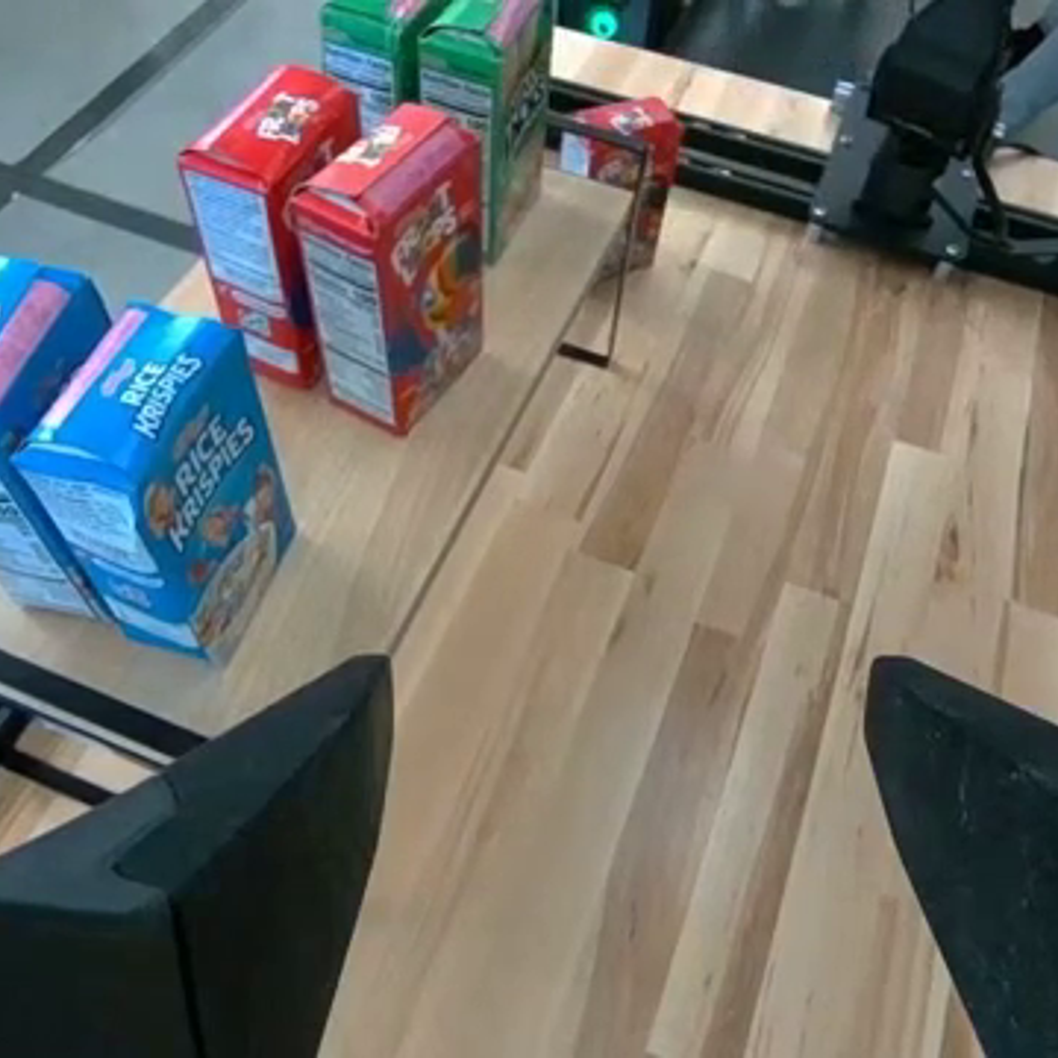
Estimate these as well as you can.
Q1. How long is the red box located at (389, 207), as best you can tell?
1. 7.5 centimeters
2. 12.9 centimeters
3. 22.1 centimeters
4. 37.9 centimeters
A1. 2.

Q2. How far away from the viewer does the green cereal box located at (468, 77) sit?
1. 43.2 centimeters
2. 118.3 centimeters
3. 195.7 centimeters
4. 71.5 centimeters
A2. 1.

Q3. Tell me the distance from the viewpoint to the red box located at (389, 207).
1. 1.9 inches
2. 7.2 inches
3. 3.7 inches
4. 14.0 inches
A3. 4.

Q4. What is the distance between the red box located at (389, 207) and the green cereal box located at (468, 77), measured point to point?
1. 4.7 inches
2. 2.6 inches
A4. 1.

